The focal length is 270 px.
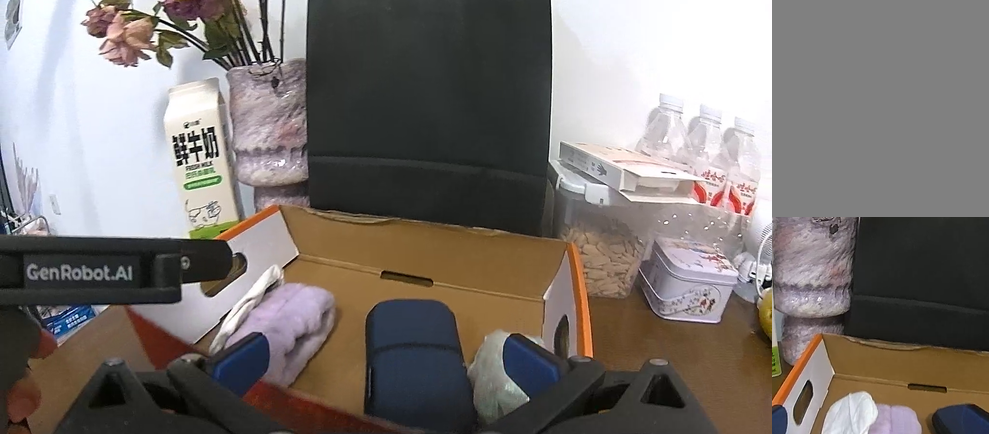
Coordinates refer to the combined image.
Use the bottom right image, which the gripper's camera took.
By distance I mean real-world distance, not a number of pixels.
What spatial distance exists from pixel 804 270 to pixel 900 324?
0.149 metres

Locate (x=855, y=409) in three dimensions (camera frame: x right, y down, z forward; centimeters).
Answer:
(-2.5, 8.4, 26.5)

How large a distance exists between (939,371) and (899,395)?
0.069 meters

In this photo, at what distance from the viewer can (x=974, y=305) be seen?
1.203 feet

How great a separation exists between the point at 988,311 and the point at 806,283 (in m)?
0.251

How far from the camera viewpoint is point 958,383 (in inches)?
15.32

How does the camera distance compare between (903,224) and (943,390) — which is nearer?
(903,224)

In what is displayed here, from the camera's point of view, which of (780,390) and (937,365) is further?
(937,365)

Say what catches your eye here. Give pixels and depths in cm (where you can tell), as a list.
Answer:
- black paper bag (946, 260): 34.9 cm
- open cardboard box (928, 367): 38.2 cm
- white cloth (847, 431): 24.4 cm
- dark blue case (965, 426)

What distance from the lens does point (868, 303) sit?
370 mm

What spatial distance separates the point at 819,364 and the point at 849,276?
12.7 cm

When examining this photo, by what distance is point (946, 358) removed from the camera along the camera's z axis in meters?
0.374

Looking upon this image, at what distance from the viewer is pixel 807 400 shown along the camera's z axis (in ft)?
0.963

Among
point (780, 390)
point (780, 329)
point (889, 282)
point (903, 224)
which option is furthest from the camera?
point (780, 329)

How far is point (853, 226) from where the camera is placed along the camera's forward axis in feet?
1.136

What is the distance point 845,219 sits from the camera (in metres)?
0.335

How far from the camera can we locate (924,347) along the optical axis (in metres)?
0.371

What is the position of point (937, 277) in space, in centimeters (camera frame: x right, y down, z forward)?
(7.6, -6.5, 35.7)
